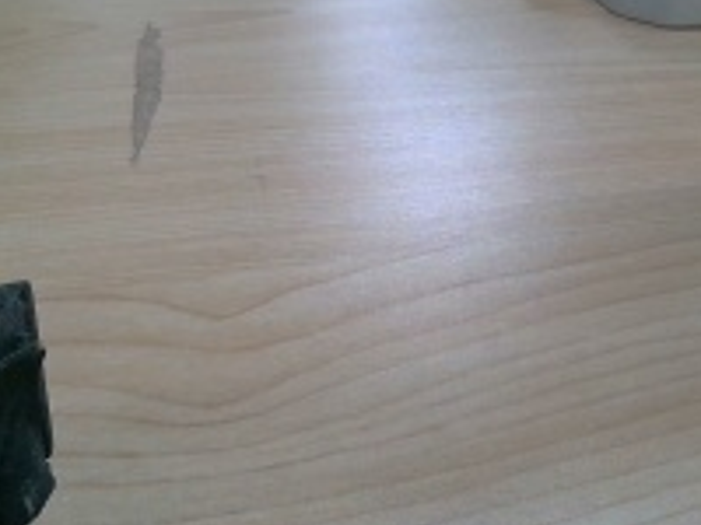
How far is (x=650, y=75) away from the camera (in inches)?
10.12

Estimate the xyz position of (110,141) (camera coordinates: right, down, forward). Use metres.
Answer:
(-0.069, -0.035, 0.221)

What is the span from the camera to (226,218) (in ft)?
0.636

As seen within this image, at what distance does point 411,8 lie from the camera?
0.965 feet

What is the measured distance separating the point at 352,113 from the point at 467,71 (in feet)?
0.157

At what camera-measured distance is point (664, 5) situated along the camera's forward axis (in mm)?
280

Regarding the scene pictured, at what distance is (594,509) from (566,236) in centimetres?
7.8

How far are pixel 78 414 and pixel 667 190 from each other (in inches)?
6.23

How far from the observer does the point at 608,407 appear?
0.149 m

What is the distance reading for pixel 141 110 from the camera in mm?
235

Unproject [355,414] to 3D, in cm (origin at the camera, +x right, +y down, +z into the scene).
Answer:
(0.1, 3.0, 14.7)

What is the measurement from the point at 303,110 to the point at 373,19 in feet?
0.232

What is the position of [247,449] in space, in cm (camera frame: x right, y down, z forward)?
(-1.9, 3.5, 14.1)

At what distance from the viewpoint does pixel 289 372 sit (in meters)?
0.156

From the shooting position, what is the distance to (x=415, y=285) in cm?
17.6

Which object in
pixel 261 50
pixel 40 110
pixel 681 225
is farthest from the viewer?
pixel 261 50

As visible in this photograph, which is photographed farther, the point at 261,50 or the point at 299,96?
the point at 261,50

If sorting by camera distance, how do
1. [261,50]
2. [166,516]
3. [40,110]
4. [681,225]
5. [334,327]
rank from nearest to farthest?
[166,516], [334,327], [681,225], [40,110], [261,50]

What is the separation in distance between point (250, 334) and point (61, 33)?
16.9 centimetres

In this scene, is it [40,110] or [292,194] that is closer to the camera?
[292,194]

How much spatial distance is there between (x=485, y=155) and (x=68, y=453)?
0.137 m

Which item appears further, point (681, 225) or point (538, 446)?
point (681, 225)

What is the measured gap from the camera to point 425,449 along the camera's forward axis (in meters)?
0.141
